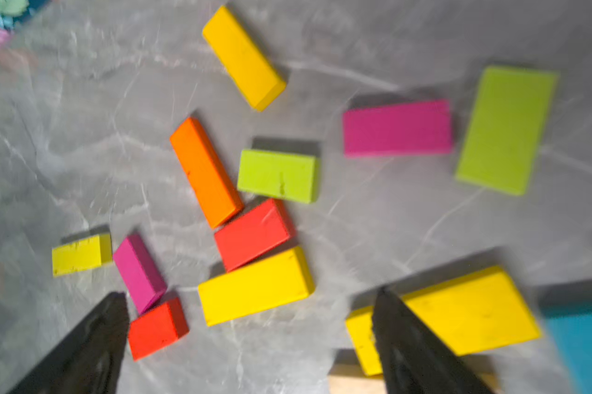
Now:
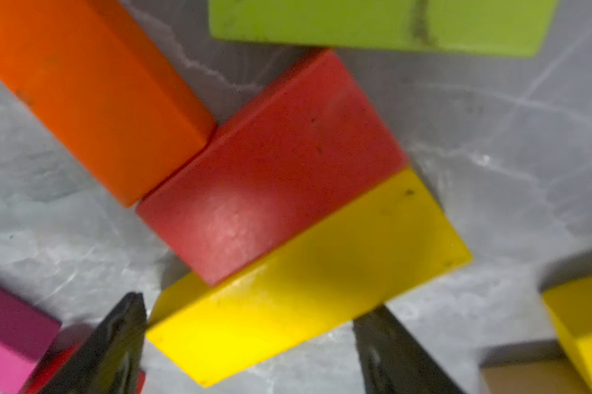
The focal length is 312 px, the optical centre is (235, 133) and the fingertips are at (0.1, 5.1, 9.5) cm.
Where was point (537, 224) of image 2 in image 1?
[343, 271]
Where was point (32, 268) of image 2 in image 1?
[167, 255]
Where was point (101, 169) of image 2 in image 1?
[207, 213]
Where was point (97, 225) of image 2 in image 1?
[195, 240]
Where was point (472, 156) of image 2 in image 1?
[316, 234]
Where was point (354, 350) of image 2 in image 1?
[277, 336]
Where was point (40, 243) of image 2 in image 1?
[174, 243]
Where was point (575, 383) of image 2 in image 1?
[361, 368]
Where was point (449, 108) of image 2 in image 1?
[306, 214]
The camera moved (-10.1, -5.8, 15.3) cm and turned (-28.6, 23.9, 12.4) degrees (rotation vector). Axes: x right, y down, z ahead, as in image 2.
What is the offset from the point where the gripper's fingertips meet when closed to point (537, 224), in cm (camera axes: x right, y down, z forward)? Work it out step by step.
In image 1: (343, 271)
Lens distortion: small
Without the rotation = (343, 271) rotated by (28.6, -23.9, -12.4) degrees = (212, 94)
Disparity in x = 212 - 537 = -325 px
Pixels from centre = 212 - 235 = -23 px
Depth = (focal length * move right - pixels from centre * move ahead) / disparity = (312 * (-10.1) - (-23) * 15.3) / (-325) = (-3151.2 - (-351.9)) / (-325) = -2799.3 / (-325) = 8.6 cm
Right of the camera = (x - centre x) * depth / focal length = (537 - 235) * 8.6 / 312 = 8.3 cm
Down from the camera = (y - centre y) * depth / focal length = (224 - 133) * 8.6 / 312 = 2.5 cm
From the fingertips = (right, down, depth) - fingertips = (8.3, 2.5, 8.6) - (0.1, 5.1, 9.5) = (8.2, -2.6, -0.9) cm
If I closed now, would that point be between the fingertips? no
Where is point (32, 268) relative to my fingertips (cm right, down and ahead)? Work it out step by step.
In image 1: (167, 255)
Lens distortion: small
Without the rotation = (167, 255) rotated by (28.6, -23.9, -12.4) degrees = (34, 127)
Disparity in y = 127 - 268 = -141 px
Pixels from centre = 127 - 133 = -6 px
Depth = (focal length * move down - pixels from centre * move ahead) / disparity = (312 * (-5.8) - (-6) * 15.3) / (-141) = (-1809.6 - (-91.8)) / (-141) = -1717.8 / (-141) = 12.2 cm
Right of the camera ≈ -8.0 cm
Down from the camera ≈ 5.0 cm
From the fingertips = (right, down, depth) - fingertips = (-8.0, 5.0, 12.2) - (0.1, 5.1, 9.5) = (-8.1, -0.1, 2.7) cm
If I closed now, would that point be between the fingertips? no
